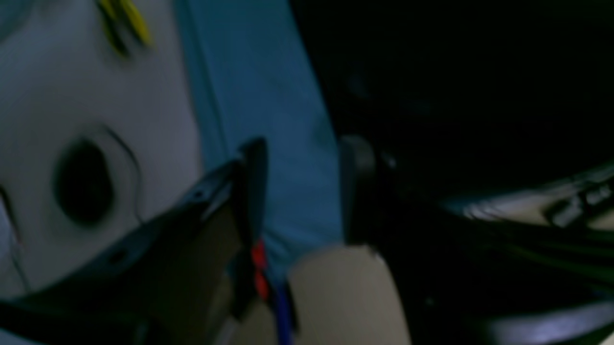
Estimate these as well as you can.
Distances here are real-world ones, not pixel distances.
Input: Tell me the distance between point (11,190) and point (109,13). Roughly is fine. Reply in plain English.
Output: The direct distance between point (11,190) and point (109,13) works out to 301 mm.
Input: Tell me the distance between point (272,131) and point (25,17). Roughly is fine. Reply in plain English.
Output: The direct distance between point (272,131) and point (25,17) works out to 451 mm.
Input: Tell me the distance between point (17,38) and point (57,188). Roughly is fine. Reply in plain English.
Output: The direct distance between point (17,38) and point (57,188) works out to 255 mm.
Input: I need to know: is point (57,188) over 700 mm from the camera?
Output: no
